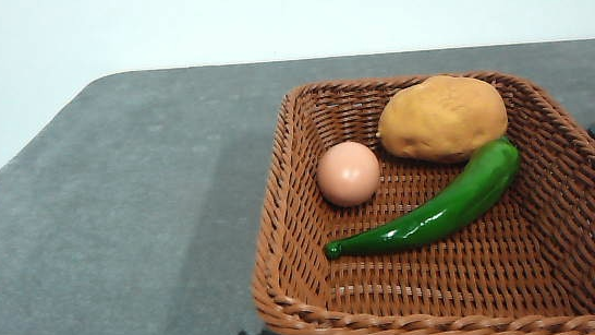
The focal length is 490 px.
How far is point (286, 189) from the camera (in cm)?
28.8
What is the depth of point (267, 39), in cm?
68.9
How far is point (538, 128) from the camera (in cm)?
34.5
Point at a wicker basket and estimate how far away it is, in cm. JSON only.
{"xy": [492, 302], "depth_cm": 27.2}
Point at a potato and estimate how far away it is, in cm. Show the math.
Pixel: (438, 119)
Endpoints: (442, 75), (442, 162)
Apparent span = 162 − 75 = 87 px
Physical span ≈ 6.4 cm
Distance from the camera = focal length × physical span ÷ apparent span = 490 × 6.4 ÷ 87 = 36.0 cm
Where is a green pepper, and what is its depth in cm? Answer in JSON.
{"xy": [487, 176], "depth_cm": 32.1}
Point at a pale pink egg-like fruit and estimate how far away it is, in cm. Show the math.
Pixel: (349, 166)
Endpoints: (318, 184), (378, 164)
Apparent span = √((378 − 318)² + (184 − 164)²) = 63 px
Physical span ≈ 4.4 cm
Distance from the camera = focal length × physical span ÷ apparent span = 490 × 4.4 ÷ 63 = 34.2 cm
